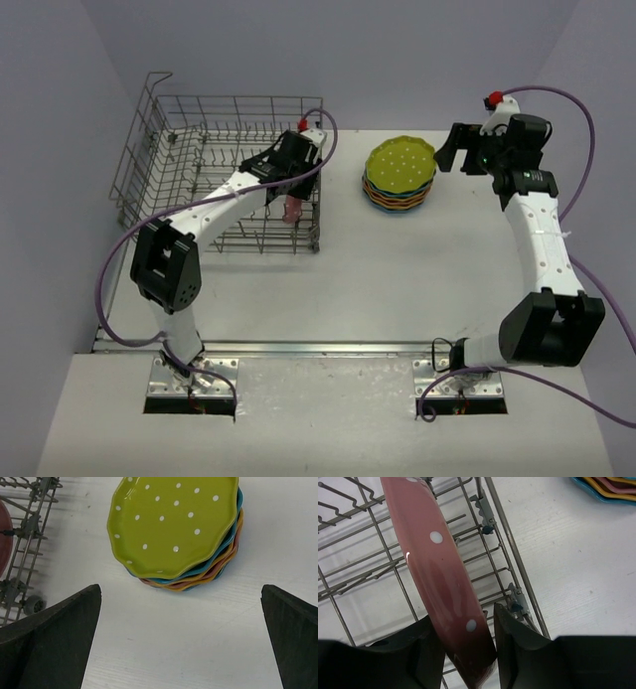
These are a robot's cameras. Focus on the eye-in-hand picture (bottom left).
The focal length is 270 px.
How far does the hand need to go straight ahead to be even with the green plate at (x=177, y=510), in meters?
0.196
